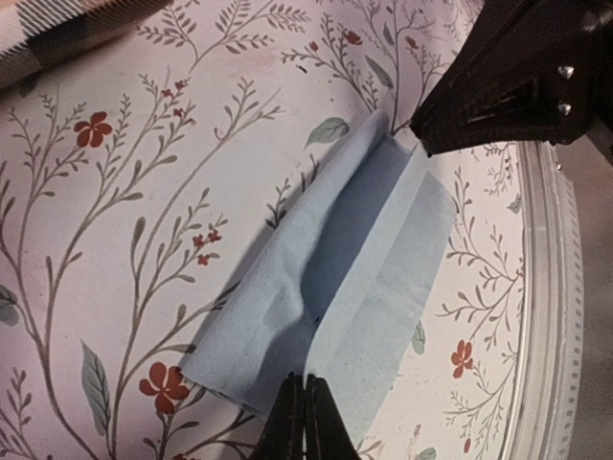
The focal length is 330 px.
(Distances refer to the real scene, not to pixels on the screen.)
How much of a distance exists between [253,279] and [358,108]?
0.314ft

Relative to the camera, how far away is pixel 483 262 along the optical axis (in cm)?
16.1

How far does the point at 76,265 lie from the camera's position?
0.082 meters

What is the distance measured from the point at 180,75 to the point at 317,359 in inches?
4.66

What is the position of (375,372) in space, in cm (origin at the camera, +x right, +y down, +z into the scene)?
(2.8, 5.7, 11.5)

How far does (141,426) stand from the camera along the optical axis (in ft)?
0.255

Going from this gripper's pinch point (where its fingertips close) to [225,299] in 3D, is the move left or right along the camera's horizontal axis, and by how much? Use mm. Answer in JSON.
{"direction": "left", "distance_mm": 25}

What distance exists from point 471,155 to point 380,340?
0.132 meters

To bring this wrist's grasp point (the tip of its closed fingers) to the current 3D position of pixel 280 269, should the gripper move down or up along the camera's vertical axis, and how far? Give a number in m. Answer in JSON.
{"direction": "up", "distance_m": 0.037}

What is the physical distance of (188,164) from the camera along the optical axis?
0.106m

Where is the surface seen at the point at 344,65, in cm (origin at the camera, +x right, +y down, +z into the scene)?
(2.1, -8.2, 15.3)

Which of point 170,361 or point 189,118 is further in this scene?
point 189,118

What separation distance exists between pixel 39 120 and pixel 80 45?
3.1cm

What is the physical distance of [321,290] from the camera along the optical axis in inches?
4.51

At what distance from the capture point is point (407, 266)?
0.439 ft

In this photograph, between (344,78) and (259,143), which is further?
(344,78)

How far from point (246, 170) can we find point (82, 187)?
5.8cm

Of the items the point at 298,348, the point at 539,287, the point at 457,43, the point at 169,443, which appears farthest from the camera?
the point at 457,43

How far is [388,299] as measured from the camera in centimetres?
12.6

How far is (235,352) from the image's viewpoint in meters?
0.096

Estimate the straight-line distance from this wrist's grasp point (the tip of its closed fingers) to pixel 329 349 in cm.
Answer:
2.0

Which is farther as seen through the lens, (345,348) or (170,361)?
(345,348)

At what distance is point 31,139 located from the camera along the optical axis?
8.3cm

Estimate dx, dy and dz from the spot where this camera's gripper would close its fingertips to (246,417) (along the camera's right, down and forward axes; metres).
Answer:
(-0.019, 0.010, -0.001)

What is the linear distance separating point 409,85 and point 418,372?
0.504ft

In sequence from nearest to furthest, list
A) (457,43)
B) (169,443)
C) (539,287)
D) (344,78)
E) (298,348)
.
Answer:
(169,443)
(298,348)
(344,78)
(539,287)
(457,43)

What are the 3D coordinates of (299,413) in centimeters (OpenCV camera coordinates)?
(-0.1, 4.7, 7.3)
